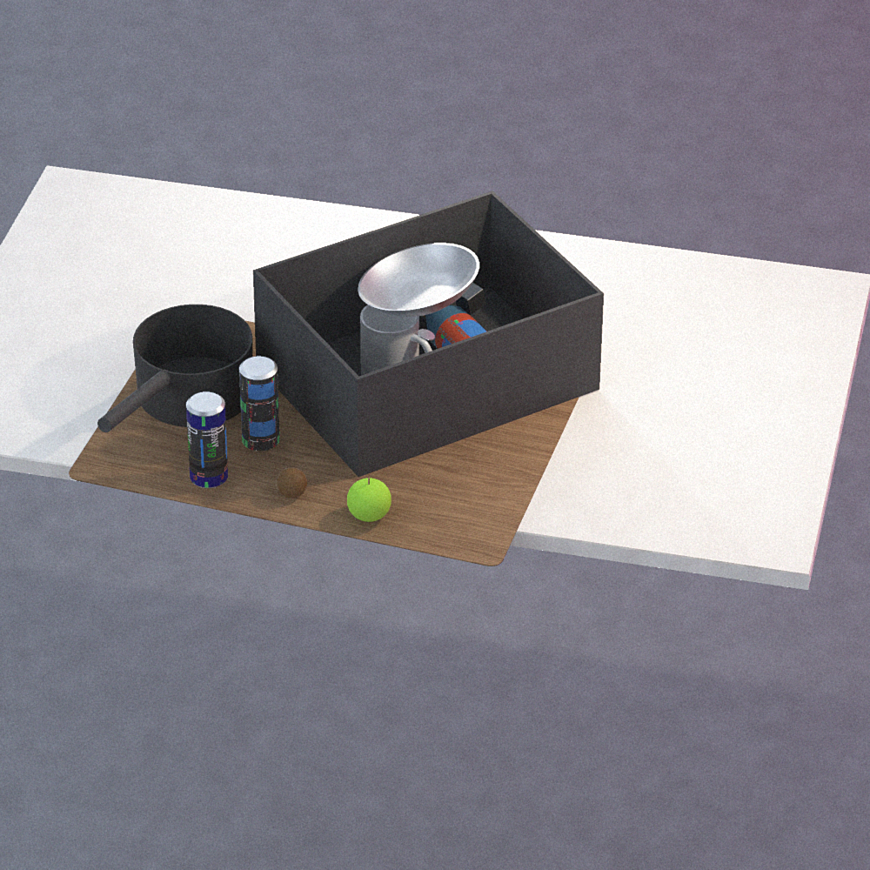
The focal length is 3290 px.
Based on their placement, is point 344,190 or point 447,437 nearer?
point 447,437

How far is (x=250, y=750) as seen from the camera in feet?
17.38

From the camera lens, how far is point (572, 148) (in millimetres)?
6695

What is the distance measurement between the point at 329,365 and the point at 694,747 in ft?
3.67

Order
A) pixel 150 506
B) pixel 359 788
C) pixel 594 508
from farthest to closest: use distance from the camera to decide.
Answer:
pixel 150 506
pixel 359 788
pixel 594 508

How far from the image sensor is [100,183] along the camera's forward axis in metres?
5.16

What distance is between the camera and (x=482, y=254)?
4896 mm

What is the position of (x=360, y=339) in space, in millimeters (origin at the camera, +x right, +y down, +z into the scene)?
(-107, -137, 4733)

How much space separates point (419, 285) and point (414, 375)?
25.7 cm

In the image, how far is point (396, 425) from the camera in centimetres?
456.7

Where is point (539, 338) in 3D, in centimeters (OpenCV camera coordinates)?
(14.7, -13.5, 462.3)

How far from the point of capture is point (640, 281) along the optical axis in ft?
16.28

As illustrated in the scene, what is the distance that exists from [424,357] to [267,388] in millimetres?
225

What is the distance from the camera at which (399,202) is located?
6537 millimetres

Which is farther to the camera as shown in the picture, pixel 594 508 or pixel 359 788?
pixel 359 788

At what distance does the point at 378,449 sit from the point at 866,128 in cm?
247.5

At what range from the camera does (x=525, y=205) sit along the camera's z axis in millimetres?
6530
